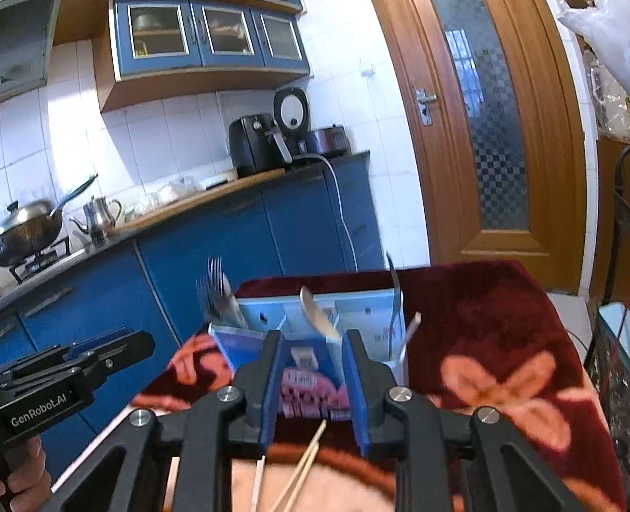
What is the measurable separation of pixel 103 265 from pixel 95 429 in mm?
460

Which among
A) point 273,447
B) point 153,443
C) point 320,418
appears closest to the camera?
point 153,443

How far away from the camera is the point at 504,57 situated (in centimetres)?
87.4

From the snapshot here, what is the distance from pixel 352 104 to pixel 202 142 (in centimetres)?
80.8

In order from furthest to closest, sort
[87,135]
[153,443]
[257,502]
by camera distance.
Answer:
[87,135] → [257,502] → [153,443]

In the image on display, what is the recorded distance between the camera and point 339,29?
1257mm

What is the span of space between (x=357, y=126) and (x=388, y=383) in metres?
1.596

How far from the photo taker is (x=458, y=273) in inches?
18.58

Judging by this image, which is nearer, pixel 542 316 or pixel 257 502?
pixel 257 502

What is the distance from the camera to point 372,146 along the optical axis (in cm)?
149.3

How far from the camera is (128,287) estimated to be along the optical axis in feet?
2.155

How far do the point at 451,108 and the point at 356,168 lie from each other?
0.578 meters

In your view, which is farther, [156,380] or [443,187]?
[443,187]

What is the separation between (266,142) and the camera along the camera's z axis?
1.227 m

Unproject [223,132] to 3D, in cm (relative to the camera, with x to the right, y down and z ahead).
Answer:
(-47.8, -64.9, 140.7)

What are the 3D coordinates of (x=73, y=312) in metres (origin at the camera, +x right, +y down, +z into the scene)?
(-0.590, 0.134, 0.536)

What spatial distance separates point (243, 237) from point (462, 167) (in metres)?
1.038

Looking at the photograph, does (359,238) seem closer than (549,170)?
No

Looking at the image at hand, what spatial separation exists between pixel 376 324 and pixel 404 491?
0.781 ft

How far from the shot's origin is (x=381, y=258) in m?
1.717

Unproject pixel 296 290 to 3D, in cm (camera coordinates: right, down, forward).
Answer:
(-3.5, 6.6, 56.4)

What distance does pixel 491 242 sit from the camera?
1281 mm

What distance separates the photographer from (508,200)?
115.7 cm
